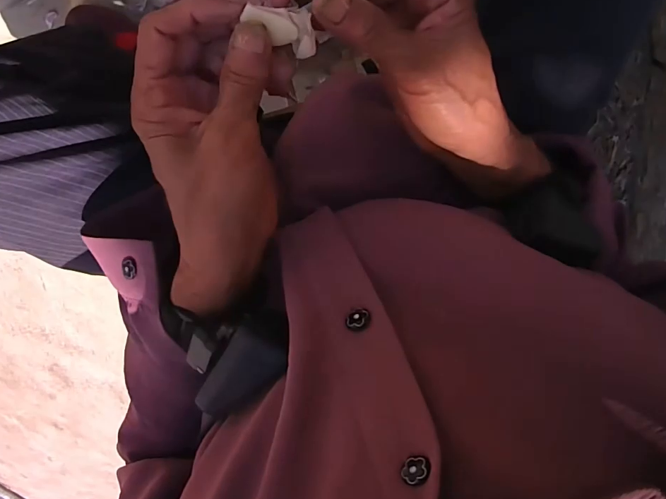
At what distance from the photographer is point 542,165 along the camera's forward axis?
0.231 meters

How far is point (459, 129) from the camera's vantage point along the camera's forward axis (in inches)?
7.92

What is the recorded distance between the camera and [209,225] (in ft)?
0.634

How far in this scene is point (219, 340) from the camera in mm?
219

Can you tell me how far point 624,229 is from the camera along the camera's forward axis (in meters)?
0.284

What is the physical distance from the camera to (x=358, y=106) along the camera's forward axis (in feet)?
0.954

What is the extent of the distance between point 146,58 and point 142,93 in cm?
1.7

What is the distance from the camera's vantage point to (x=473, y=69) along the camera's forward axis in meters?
0.190

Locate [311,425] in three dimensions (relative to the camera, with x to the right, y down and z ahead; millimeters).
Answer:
(-6, 78, 181)

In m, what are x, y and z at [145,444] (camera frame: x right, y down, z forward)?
(-0.128, 0.150, 0.276)

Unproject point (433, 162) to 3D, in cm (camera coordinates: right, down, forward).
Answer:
(6.1, -5.0, 25.2)

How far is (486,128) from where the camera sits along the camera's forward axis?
0.665ft

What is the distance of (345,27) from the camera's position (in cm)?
17.4
